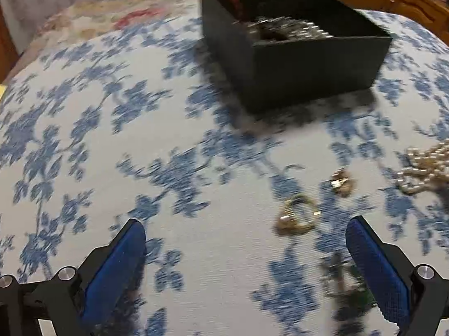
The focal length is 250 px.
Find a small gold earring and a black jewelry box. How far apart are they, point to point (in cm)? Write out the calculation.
Small gold earring: pixel (342, 185), depth ≈ 14.5 cm
Black jewelry box: pixel (269, 74), depth ≈ 15.0 cm
Offset in the image plane ≈ 8.1 cm
Depth offset = 15.0 − 14.5 = 0.5 cm
Total distance = √(offset in the image plane² + depth offset²) = √(8.1² + 0.5²) = 8.1 cm
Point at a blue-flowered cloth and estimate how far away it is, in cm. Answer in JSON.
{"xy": [117, 126], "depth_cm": 16.4}
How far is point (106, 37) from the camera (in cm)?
24.4
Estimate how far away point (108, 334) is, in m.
0.084
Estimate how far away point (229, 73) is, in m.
0.189
